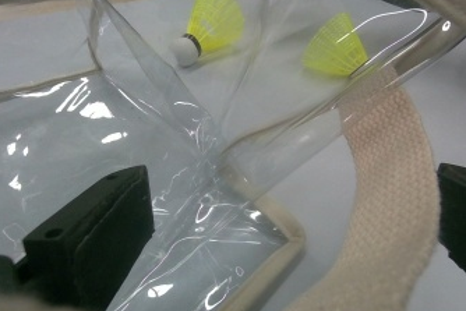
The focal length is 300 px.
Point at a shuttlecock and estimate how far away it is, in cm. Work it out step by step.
Position in the image: (334, 56)
Edge pixels: (314, 69), (355, 34)
Span in the image = √((355 − 314)² + (69 − 34)²) = 54 px
Physical span ≈ 5.0 cm
Distance = focal length × physical span / span in the image = 300 × 5.0 / 54 = 27.8 cm
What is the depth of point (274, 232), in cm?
17.1
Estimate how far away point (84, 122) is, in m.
0.222
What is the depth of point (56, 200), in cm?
17.1
